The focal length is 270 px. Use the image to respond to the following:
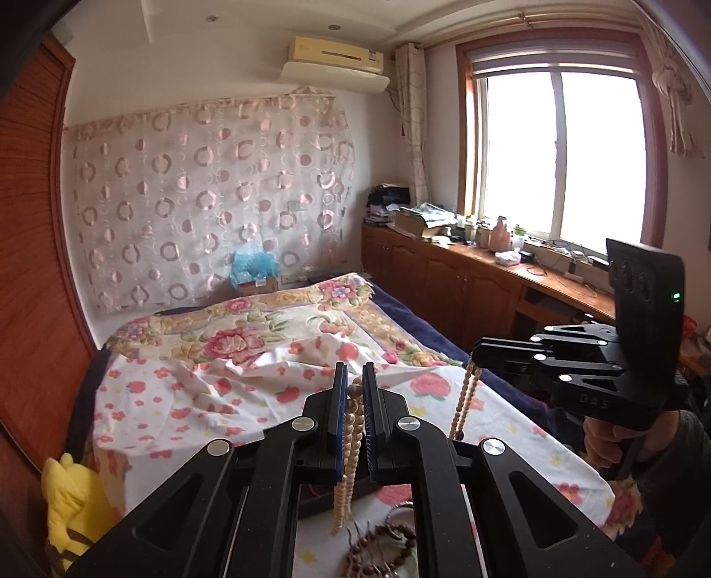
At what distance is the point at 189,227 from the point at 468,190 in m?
2.067

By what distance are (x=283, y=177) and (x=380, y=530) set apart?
210.2 centimetres

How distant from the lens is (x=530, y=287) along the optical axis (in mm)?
1159

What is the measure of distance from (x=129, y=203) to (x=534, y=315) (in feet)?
8.510

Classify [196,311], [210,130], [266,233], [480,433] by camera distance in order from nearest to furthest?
[480,433] → [196,311] → [210,130] → [266,233]

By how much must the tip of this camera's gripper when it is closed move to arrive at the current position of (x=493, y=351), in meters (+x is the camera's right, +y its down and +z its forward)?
(0.096, -0.001, 0.040)

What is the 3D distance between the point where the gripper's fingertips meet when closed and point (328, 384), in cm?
72.1

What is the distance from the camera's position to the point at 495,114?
1485mm

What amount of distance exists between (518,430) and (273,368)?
737mm

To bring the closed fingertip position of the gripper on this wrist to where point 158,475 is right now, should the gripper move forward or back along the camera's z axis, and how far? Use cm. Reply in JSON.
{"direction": "forward", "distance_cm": 14.3}

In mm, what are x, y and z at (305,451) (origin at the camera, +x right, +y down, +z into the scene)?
(-15, 44, 72)

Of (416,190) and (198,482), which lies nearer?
(198,482)

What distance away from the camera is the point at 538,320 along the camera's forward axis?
3.781ft

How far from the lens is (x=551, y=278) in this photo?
1170 mm

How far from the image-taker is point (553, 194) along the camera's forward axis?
133.0 cm

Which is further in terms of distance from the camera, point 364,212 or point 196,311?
point 364,212

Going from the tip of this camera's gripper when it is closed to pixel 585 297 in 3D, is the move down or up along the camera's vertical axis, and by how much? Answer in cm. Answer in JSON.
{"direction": "up", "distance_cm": 5.8}

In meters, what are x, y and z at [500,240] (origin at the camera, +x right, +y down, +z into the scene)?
(0.902, -0.382, 1.496)

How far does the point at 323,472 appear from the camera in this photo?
6.6 cm

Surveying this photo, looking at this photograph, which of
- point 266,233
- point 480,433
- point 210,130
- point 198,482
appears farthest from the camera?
point 266,233

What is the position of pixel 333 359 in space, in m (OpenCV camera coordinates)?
(-0.074, 0.192, 0.916)

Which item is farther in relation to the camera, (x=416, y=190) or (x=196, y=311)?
(x=416, y=190)

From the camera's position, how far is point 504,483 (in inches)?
1.90

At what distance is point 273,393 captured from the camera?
0.825m

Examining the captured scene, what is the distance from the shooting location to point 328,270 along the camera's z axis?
231.9 cm

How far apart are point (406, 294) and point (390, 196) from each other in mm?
823

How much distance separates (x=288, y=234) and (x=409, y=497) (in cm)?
202.7
